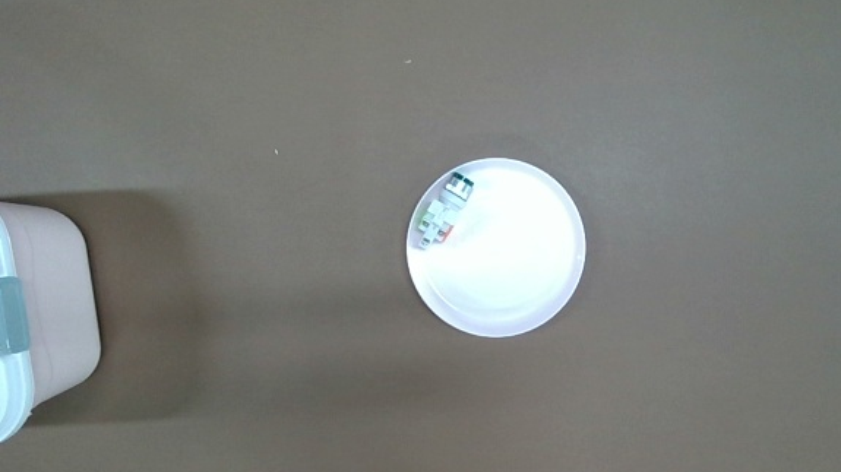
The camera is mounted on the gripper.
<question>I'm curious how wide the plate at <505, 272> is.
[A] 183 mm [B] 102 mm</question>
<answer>[A]</answer>
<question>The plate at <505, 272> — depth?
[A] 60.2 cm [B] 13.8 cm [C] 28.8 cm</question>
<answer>[A]</answer>
